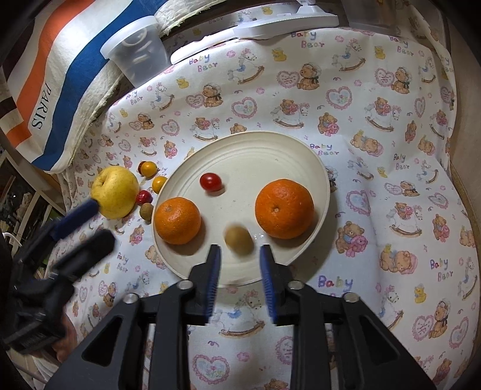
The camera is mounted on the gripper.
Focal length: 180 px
If the image were rotated a full 360 degrees, which side would the yellow apple be on, right or left? Answer: Left
A snug case is made for the small brown fruit at [238, 240] and another for the yellow apple. Which case should the gripper reach for to store the small brown fruit at [238, 240], the smaller box or the bigger box? Answer: The smaller box
If someone subtracted the length of the yellow apple from the length of the red cherry tomato at [211, 181] and got a positive number, did they make an error? Answer: Yes
To avoid crossing, the arm entering from the image's left edge should take which object, the yellow apple or the red cherry tomato at [211, 181]? Answer: The yellow apple
